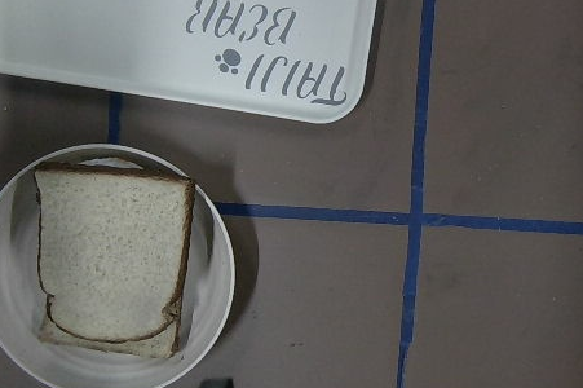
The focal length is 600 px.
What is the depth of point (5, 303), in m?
0.474
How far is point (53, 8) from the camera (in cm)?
47.1
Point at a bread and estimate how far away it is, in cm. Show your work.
Position in the image: (115, 224)
Opposite edges: (39, 250), (185, 267)
Size in pixels = √((185 - 39)² + (267 - 250)²) = 147 px
True size ≈ 10.5 cm
Distance from the camera = focal length · true size / size in pixels = 600 · 10.5 / 147 = 42.9 cm
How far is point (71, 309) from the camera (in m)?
0.451
